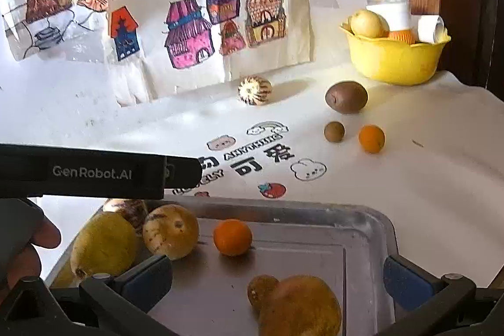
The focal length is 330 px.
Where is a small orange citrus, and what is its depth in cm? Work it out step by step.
Pixel: (232, 237)
Edges: (213, 238), (252, 238)
Span in pixels = 252 - 213 = 39 px
Real span ≈ 3.5 cm
Distance from the camera = focal length · real span / span in pixels = 330 · 3.5 / 39 = 29.6 cm
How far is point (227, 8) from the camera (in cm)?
47.4
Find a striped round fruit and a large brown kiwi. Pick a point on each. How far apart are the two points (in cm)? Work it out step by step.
Striped round fruit: pixel (255, 89), depth ≈ 50.2 cm
Large brown kiwi: pixel (346, 97), depth ≈ 46.1 cm
Offset across the image ≈ 13.7 cm
Depth offset = 50.2 - 46.1 = 4.1 cm
Total distance = √(offset across the image² + depth offset²) = √(13.7² + 4.1²) = 14.3 cm
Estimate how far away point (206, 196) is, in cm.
33.5
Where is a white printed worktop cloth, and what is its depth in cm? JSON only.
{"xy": [471, 148], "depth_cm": 39.4}
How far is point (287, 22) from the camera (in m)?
0.55
